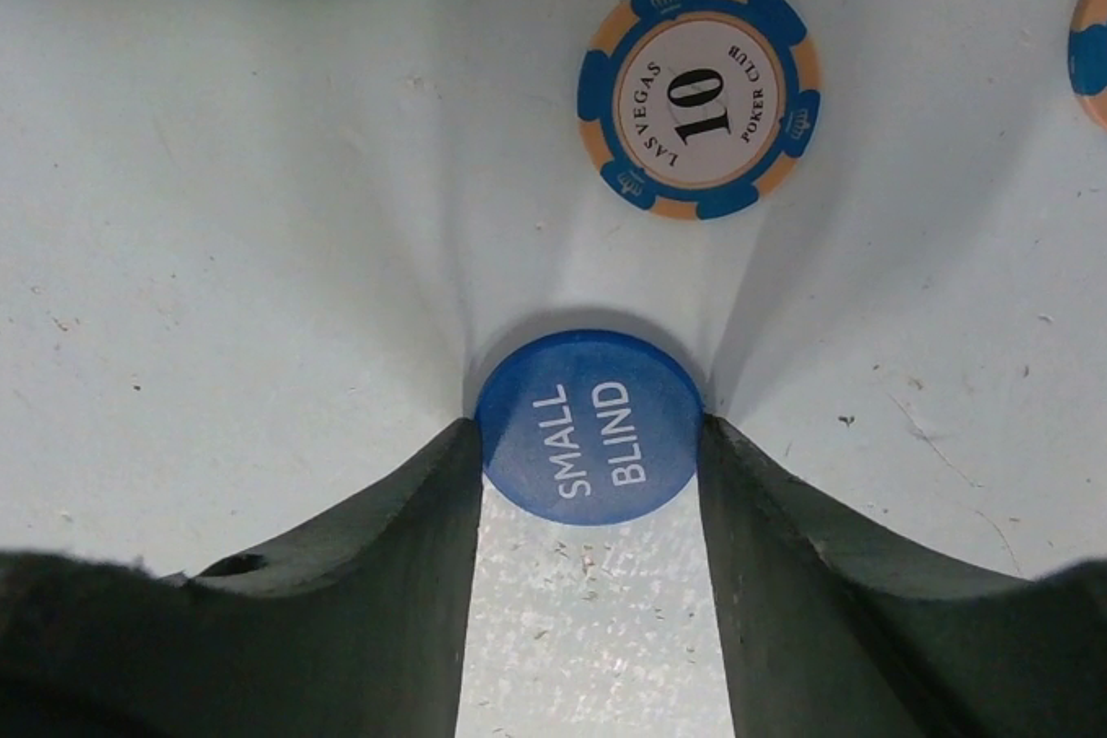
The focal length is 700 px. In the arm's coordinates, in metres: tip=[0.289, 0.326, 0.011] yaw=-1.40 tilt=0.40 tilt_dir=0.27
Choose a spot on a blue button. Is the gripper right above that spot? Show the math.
Blue button: pixel (589, 404)
Spot straight below the gripper: (590, 430)
Offset right in the picture ≈ 0.000 m
Offset up in the picture ≈ 0.009 m
Picture right, in the arm's axes = (cos(yaw), sin(yaw)) = (cos(-1.40), sin(-1.40)) = (0.170, -0.985)
Picture up, in the arm's axes = (-sin(yaw), cos(yaw)) = (0.985, 0.170)
Move = offset right × picture right + offset up × picture up = 0.000 × (0.170, -0.985) + 0.009 × (0.985, 0.170) = (0.009, 0.002) m
New position = tip + move = (0.289, 0.326) + (0.009, 0.002) = (0.298, 0.328) m
Length of the move = √(0.009² + 0.002²) = 0.009 m
Lined up (within 0.02 m)? 0.009 < 0.02, so yes
